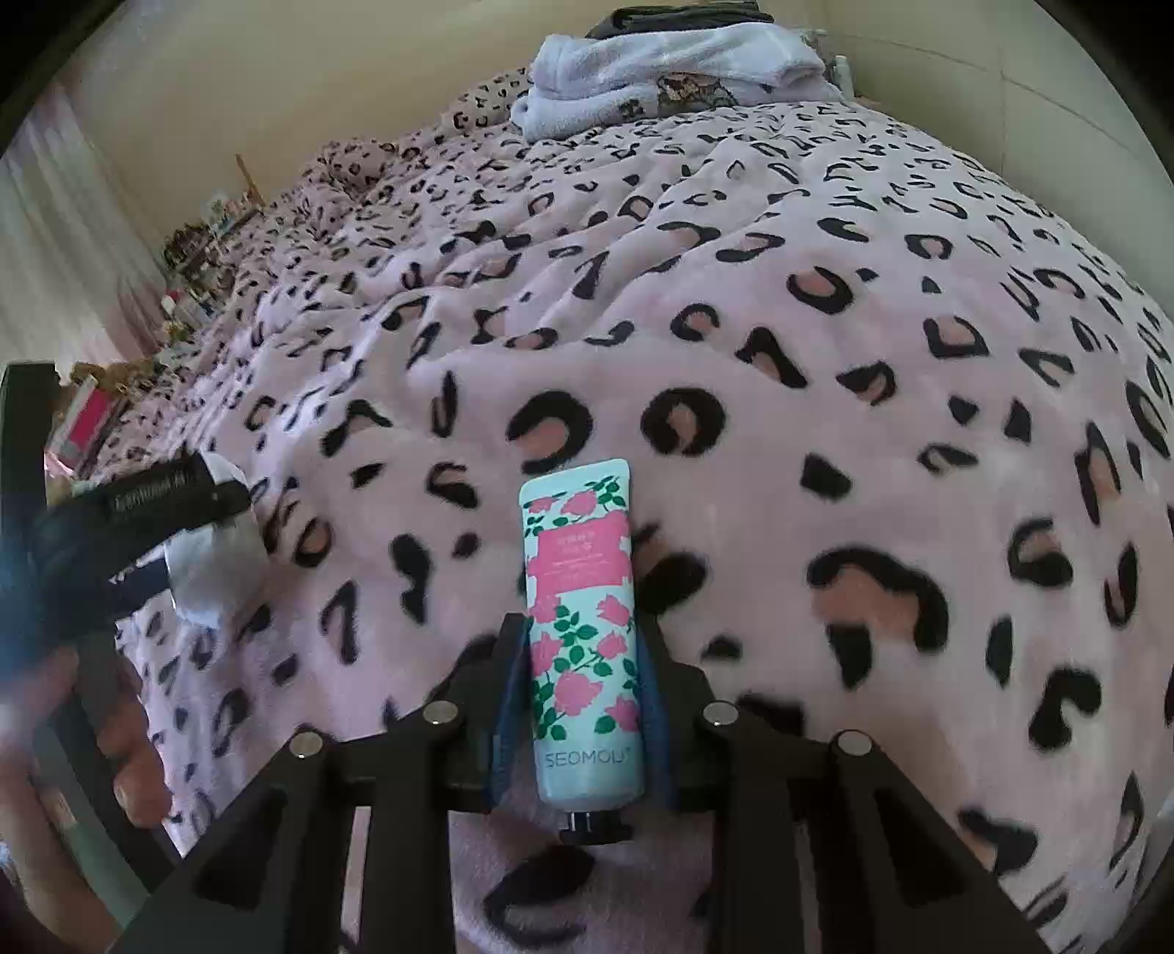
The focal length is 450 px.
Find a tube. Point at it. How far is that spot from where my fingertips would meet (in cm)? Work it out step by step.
Where the fingertips would meet: pixel (581, 630), depth ≈ 12.9 cm
Tube: pixel (584, 639), depth ≈ 10.3 cm
Forward = object depth - fingertip depth = 10.3 - 12.9 = -2.6 cm
Right of the fingertips ≈ 0.0 cm
Down from the fingertips ≈ -0.5 cm
Total distance = sqrt(forward^2 + right^2 + down^2) = sqrt((-2.6)^2 + 0.0^2 + (-0.5)^2) = 2.6 cm
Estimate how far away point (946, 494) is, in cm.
9.9
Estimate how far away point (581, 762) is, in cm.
8.7
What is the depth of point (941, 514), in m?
0.097
